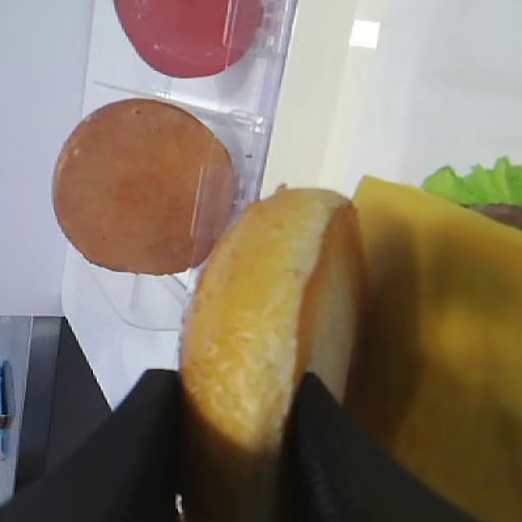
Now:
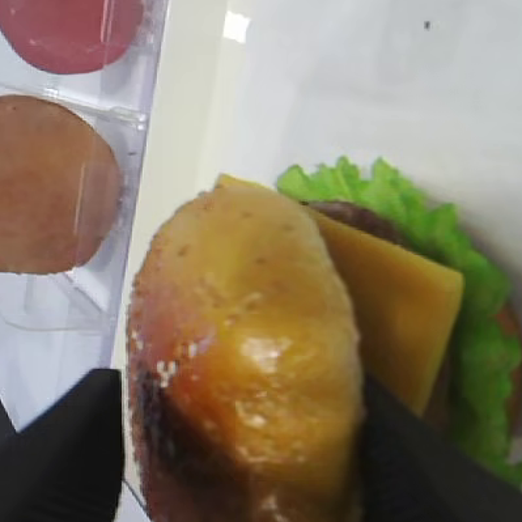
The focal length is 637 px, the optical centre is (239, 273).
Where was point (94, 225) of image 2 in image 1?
[209, 227]
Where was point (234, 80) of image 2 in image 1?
[364, 80]
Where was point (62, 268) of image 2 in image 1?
[177, 269]
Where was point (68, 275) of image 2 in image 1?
[178, 276]
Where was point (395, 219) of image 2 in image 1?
out of view
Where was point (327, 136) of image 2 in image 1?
[473, 136]
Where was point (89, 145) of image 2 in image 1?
[207, 148]
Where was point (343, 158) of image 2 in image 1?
[504, 160]
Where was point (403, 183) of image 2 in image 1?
out of view
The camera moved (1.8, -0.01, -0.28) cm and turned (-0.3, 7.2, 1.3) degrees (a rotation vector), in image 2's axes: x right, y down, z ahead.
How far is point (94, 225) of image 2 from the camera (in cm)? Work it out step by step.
Match in image 1: (209, 227)
Lens distortion: small
Corrected for the turn = (209, 227) rotated by (0.3, -7.2, -1.3) degrees = (127, 225)
Disparity in x = 127 - 94 = 33 px
Pixels from centre = 127 - 239 = -112 px
Depth = (focal length * move right - pixels from centre * move ahead) / disparity = (637 * 1.8 - (-112) * (-0.28)) / 33 = (1146.6 - 31.36) / 33 = 1115.24 / 33 = 33.8 cm
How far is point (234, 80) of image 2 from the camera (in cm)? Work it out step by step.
Match in image 1: (364, 80)
Lens distortion: small
Corrected for the turn = (364, 80) rotated by (0.3, -7.2, -1.3) degrees = (278, 78)
Disparity in x = 278 - 234 = 44 px
Pixels from centre = 278 - 239 = 39 px
Depth = (focal length * move right - pixels from centre * move ahead) / disparity = (637 * 1.8 - 39 * (-0.28)) / 44 = (1146.6 - (-10.92)) / 44 = 1157.52 / 44 = 26.3 cm
